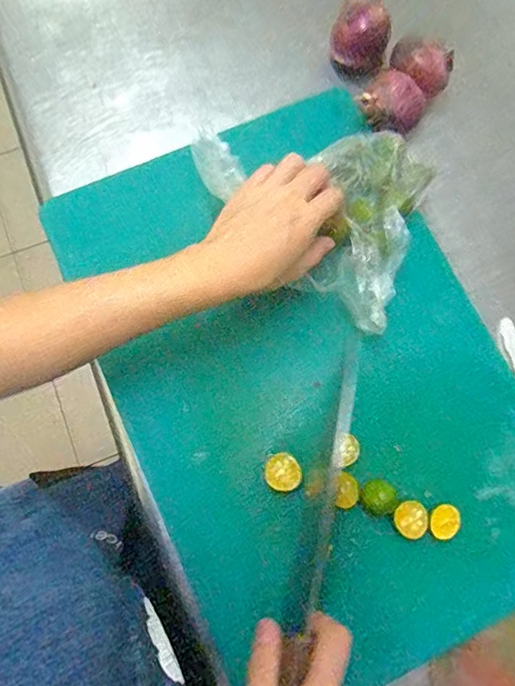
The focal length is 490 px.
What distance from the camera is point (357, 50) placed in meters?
0.452

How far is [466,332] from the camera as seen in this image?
406mm

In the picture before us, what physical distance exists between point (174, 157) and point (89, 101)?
119mm

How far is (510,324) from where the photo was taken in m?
0.428

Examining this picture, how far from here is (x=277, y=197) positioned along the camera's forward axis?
1.078 ft

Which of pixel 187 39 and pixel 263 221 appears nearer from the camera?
pixel 263 221

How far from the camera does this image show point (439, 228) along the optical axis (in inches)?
17.53

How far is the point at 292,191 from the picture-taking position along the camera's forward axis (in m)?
0.332

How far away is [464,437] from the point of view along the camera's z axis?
0.389 meters

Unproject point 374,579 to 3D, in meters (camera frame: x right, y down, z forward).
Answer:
(0.085, 0.171, 0.358)

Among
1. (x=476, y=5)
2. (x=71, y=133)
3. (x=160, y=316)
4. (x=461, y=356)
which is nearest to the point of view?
(x=160, y=316)

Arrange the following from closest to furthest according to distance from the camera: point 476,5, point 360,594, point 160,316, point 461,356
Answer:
point 160,316, point 360,594, point 461,356, point 476,5

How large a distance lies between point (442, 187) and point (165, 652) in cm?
42.6

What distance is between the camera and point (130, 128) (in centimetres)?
46.1

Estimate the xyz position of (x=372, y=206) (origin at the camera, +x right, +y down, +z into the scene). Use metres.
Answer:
(0.093, -0.110, 0.396)

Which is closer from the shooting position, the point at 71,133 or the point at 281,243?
the point at 281,243

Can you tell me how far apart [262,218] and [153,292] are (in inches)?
3.40

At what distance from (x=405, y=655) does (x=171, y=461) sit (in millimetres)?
217

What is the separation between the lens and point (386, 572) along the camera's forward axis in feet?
1.177

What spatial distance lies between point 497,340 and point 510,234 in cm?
10.6

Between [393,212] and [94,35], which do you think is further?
[94,35]

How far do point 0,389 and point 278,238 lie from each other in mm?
191

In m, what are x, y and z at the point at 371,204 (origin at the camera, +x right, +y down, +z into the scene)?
(0.092, -0.112, 0.396)
